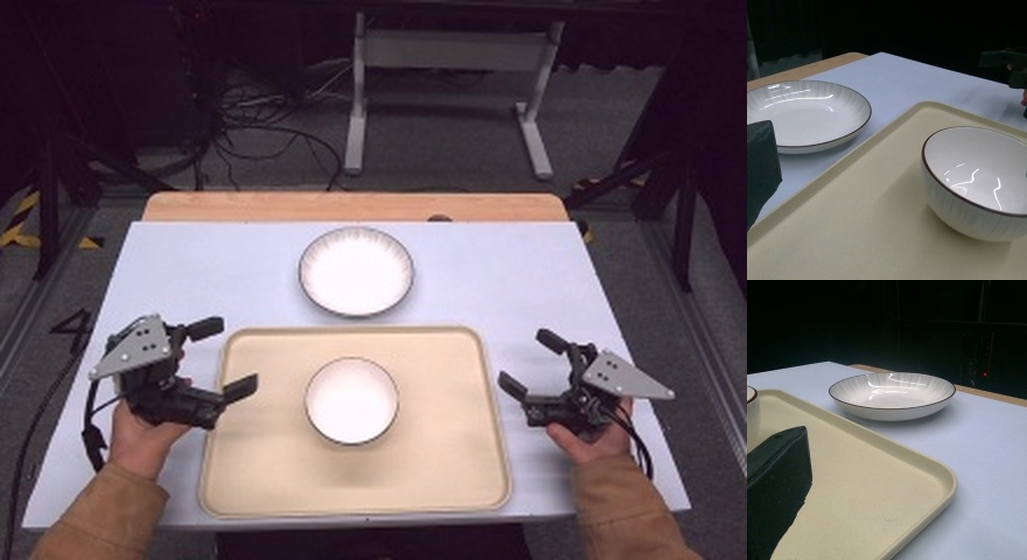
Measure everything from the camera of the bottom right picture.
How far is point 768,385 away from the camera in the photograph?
488 millimetres

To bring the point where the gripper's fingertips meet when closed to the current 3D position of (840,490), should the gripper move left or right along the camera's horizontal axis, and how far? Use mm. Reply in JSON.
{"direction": "left", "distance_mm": 51}

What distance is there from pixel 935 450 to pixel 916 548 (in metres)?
0.119

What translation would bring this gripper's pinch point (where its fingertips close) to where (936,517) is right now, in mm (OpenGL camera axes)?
(20, -60, -64)

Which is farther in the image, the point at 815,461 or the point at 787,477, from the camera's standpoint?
the point at 815,461

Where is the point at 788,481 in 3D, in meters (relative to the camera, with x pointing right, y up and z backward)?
(-0.030, -0.019, -0.078)

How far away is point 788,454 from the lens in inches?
3.08

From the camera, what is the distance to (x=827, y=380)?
0.514 metres

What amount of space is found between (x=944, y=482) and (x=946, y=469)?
1.0 cm

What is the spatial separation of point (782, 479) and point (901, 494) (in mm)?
133

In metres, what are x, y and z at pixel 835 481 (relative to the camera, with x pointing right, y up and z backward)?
(-0.043, -0.051, -0.212)

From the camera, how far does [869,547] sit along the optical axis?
0.153 meters

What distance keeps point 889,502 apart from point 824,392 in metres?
0.302

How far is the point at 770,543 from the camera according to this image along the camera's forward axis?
6.9 cm

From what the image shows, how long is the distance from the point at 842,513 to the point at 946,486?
0.081 metres

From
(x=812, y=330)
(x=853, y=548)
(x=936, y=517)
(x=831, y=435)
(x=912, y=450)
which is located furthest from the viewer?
(x=812, y=330)

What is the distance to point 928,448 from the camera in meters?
0.261

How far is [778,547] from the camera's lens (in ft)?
0.511

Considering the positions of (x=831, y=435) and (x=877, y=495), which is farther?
(x=831, y=435)

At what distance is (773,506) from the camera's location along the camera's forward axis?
7.0 centimetres

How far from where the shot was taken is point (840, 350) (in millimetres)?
985

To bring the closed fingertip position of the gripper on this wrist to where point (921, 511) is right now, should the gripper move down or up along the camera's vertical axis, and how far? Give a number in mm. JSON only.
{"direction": "down", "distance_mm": 56}

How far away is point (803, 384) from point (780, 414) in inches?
6.11

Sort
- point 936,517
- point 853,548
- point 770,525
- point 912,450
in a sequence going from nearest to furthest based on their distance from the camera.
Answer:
point 770,525 → point 853,548 → point 936,517 → point 912,450

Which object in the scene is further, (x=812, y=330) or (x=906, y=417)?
(x=812, y=330)

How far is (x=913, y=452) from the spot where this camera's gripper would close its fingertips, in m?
0.119

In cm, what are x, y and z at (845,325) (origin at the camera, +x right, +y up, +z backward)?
(-15.6, 36.2, -97.1)
